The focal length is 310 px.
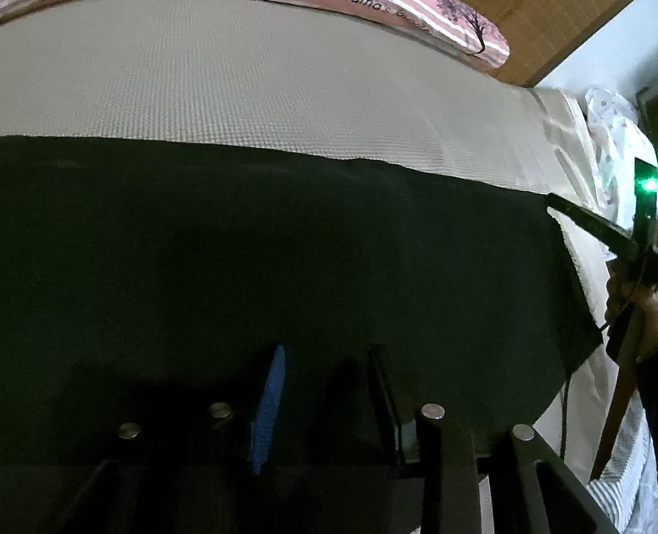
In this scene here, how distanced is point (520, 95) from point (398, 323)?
805 millimetres

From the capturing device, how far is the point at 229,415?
76 millimetres

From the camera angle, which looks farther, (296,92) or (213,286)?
(296,92)

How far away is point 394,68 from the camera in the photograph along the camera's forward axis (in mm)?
287

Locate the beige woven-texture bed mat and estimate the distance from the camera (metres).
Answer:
(242, 93), 0.182 metres

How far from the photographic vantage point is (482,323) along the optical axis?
0.624 feet

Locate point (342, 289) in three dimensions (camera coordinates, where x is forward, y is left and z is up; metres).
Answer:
(0.148, -0.007, -0.011)

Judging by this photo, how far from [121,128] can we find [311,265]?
13.7cm

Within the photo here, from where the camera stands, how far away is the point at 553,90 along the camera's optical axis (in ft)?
2.148

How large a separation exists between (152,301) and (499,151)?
1.235ft

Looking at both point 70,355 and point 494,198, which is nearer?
point 70,355

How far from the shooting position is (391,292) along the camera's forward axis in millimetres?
162

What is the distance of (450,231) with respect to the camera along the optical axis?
0.207 m

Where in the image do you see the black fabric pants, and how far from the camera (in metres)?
(233, 258), 0.130 metres

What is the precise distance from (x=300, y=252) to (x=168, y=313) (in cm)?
6.6

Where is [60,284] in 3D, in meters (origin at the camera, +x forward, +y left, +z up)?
(0.093, 0.111, -0.007)

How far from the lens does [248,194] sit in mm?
144

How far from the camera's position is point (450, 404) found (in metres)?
0.158

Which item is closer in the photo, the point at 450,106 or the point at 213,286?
the point at 213,286
